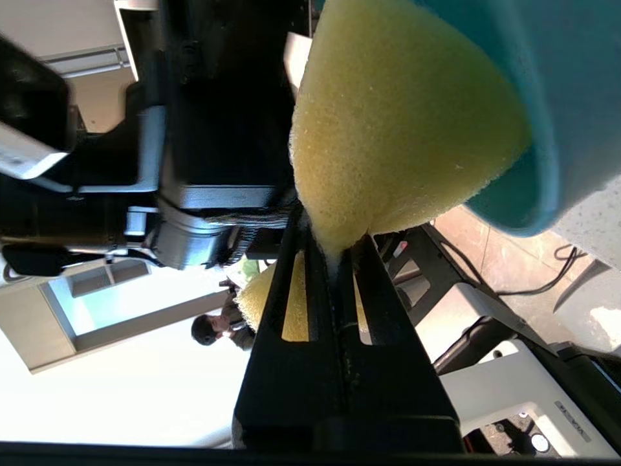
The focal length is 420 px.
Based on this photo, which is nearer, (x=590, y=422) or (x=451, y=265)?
(x=590, y=422)

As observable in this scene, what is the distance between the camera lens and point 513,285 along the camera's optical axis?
1.601m

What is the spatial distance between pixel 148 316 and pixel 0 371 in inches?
50.90

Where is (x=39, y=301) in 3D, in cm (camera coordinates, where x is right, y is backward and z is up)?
(-219.6, -323.6, -55.3)

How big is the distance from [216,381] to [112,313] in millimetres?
1316

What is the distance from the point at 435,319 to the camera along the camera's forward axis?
0.556m

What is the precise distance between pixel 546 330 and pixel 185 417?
345.1 centimetres

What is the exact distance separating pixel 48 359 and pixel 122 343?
0.634m

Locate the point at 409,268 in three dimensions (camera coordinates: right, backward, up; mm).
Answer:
(139, -608, -50)

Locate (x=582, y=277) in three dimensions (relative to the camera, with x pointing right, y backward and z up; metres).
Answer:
(0.678, -1.083, -0.113)

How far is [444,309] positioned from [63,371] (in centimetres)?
398.9

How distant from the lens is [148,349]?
12.723 ft

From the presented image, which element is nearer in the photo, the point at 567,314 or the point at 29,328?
the point at 567,314

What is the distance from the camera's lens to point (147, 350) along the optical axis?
387.1cm

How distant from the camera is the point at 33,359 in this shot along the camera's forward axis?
11.507ft

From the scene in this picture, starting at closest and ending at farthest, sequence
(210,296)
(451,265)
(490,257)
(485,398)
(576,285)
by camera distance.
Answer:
(485,398)
(451,265)
(576,285)
(490,257)
(210,296)

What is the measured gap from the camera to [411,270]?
60.5cm

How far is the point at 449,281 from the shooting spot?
543 mm

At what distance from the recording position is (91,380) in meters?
3.641

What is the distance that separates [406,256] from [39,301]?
3.563m

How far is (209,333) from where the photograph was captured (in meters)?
3.086

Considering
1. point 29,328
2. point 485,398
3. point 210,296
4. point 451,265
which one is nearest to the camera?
point 485,398

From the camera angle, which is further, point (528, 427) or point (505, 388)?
point (528, 427)
